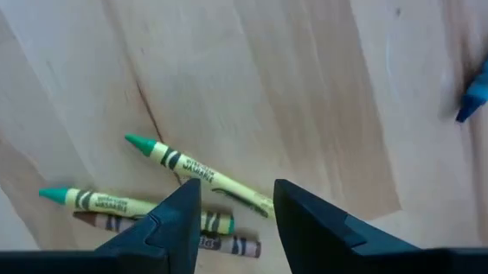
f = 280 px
To reach the olive crayon at pixel <171, 159>, the hand has to go left.
With respect to the gripper tips, the lateral displacement of the brown crayon at pixel <234, 245> is 0.003 meters left.
Along where the gripper points, the separation between its tips and the olive crayon at pixel <171, 159> is 0.021 meters.
Counting only the direction the gripper points, the brown crayon at pixel <234, 245> is ahead of the jaw tips by 0.017 meters.
In end-effector coordinates, the vertical delta from the gripper's pointing axis to the brown crayon at pixel <234, 245> is 0.038 meters down.
